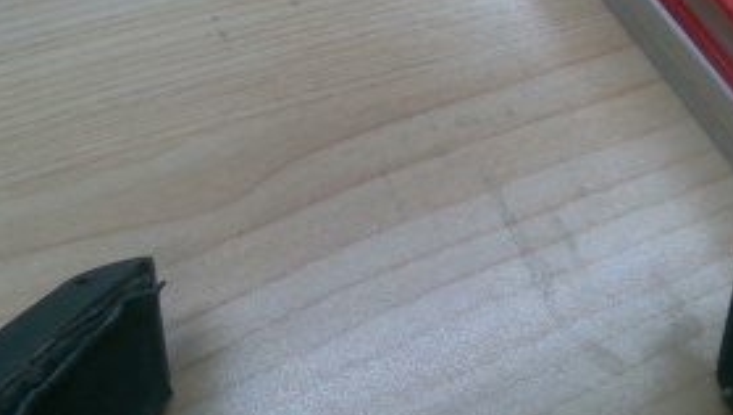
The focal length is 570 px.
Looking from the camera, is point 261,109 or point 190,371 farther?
point 261,109

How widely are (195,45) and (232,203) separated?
4.4cm

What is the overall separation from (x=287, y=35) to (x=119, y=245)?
0.061 meters

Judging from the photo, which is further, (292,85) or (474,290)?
(292,85)

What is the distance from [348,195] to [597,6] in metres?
0.078

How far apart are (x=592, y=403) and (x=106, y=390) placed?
75 millimetres

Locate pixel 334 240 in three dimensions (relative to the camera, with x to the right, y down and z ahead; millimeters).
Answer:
(-6, 6, 110)

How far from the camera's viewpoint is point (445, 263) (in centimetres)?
10.7

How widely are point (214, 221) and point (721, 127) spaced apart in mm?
104

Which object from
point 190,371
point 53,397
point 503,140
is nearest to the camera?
point 53,397

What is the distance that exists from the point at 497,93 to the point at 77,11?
0.338 ft

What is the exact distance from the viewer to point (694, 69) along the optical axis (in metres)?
0.117

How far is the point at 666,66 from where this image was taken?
0.409 ft

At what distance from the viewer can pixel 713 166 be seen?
0.376 feet

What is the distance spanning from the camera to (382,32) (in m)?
0.136

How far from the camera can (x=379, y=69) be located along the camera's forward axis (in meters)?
0.130

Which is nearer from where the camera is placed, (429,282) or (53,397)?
(53,397)

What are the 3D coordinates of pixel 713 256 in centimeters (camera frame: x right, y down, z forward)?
(6.5, 0.9, 10.5)

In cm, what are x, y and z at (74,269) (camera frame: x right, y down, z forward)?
(-5.6, 1.2, 11.0)

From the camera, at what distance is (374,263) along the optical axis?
0.352 feet

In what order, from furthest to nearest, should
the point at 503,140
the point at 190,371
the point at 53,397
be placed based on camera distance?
1. the point at 503,140
2. the point at 190,371
3. the point at 53,397

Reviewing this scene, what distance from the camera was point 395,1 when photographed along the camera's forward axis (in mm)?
141

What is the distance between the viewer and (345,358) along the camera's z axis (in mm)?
99
